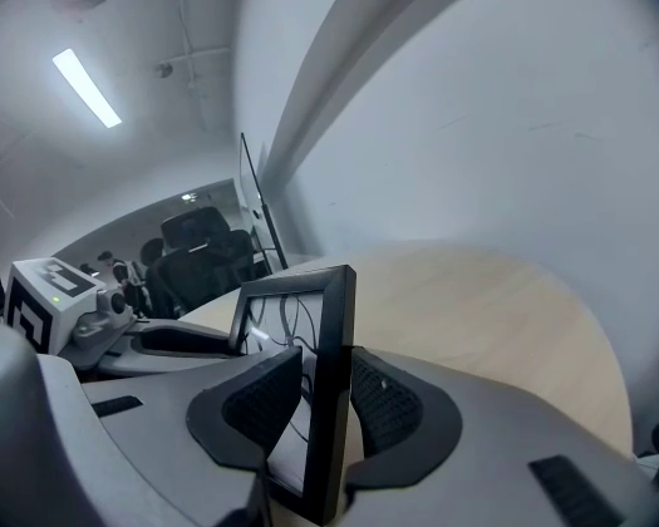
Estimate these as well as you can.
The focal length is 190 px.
> Depth estimate for the spot at (261, 330), please. Use a full sentence.
The z-distance from the camera to the spot at (261, 330) is 13.1cm.
> Which is nearer in depth, the spot at (210, 222) or the spot at (305, 85)? Use a full sentence.
Looking at the spot at (210, 222) and the spot at (305, 85), the camera sits closer to the spot at (305, 85).
> Distance, the spot at (428, 350) to the spot at (261, 330)? Use a full sentence.
The direct distance between the spot at (428, 350) and the spot at (261, 330) works out to 16.8cm.
> Which has the larger distance to the camera, the spot at (353, 92) or the spot at (246, 272)? Use a full sentence.
Ranking the spot at (353, 92) and the spot at (246, 272) by depth, the farther comes out as the spot at (246, 272).
> How far off is the spot at (353, 92) from the spot at (305, 85)? Use a full sentence.
The actual distance between the spot at (305, 85) and the spot at (353, 92) is close to 22.6cm.
> Looking at this photo, what's the depth of the spot at (340, 232)? Use a full sentence.
The spot at (340, 232) lies at roughly 109.4cm from the camera.
